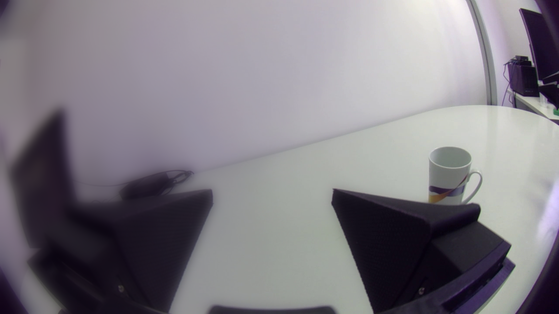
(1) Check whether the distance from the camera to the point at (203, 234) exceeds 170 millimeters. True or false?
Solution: True
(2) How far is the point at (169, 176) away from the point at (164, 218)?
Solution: 906 millimeters
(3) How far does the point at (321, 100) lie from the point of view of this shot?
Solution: 758 millimeters
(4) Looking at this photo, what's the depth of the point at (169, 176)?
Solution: 845 millimeters
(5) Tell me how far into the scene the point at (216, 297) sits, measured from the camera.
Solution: 221 millimeters
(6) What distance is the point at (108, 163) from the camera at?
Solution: 846 millimeters
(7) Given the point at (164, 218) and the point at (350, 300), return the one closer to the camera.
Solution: The point at (164, 218)
